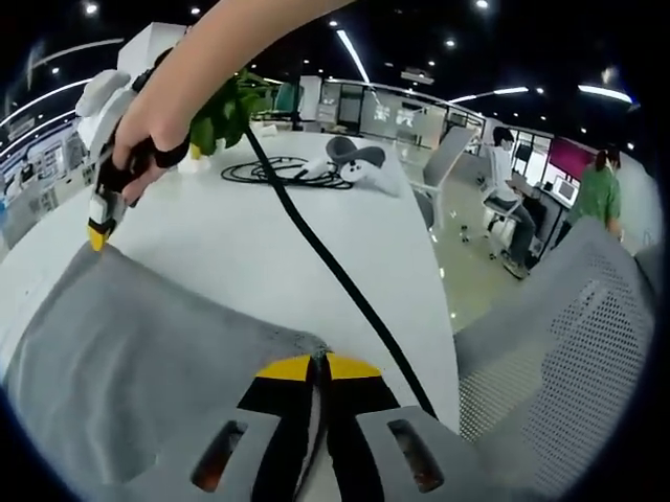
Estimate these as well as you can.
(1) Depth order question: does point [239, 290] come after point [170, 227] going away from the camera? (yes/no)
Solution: No.
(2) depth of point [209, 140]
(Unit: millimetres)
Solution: 385 mm.
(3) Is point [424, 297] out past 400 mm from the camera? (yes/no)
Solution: No.
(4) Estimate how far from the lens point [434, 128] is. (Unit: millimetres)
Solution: 4666 mm.
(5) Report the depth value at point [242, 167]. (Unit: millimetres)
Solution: 528 mm.
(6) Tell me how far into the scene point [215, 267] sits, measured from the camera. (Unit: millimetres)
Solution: 215 mm.
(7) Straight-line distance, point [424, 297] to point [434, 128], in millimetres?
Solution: 6228 mm.
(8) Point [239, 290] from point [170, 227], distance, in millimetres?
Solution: 183 mm.
